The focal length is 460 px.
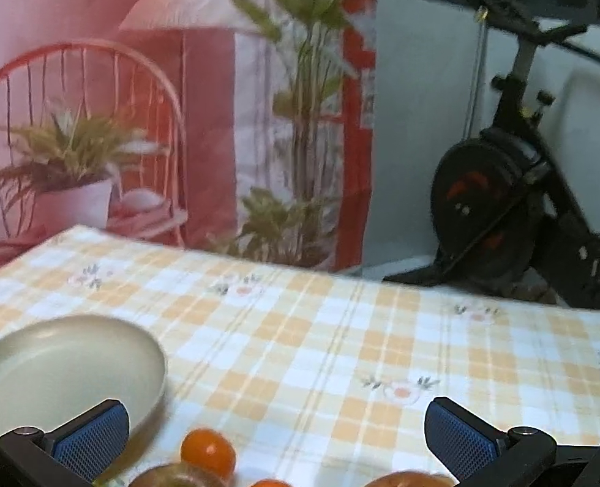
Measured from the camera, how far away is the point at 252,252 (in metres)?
1.012

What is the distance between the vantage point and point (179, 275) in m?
0.556

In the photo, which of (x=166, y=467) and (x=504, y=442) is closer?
(x=504, y=442)

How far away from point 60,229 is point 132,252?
214 millimetres

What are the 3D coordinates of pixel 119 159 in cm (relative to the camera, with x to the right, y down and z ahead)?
(-31.4, -15.3, 75.4)

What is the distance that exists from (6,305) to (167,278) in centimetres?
20.9

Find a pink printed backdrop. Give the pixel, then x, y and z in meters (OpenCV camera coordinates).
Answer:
(53, 51), at (-0.386, -0.321, 0.611)

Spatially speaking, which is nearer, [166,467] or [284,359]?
[166,467]

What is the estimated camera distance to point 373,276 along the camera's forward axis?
157.2cm

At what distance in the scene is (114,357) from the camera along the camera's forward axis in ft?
1.264

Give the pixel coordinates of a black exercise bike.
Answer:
[573,209]

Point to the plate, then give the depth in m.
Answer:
(59,375), 0.358 m

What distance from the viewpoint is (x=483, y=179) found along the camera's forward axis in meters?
1.336

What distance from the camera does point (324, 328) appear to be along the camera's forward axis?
0.457 metres

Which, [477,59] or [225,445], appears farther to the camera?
[477,59]

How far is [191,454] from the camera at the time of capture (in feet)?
0.886

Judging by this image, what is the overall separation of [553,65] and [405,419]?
1459mm

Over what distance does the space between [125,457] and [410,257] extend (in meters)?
1.549

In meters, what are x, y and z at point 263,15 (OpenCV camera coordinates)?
(-0.066, -0.456, 0.828)

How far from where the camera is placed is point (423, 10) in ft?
4.614

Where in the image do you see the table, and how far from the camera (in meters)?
(420, 344), 0.434 meters
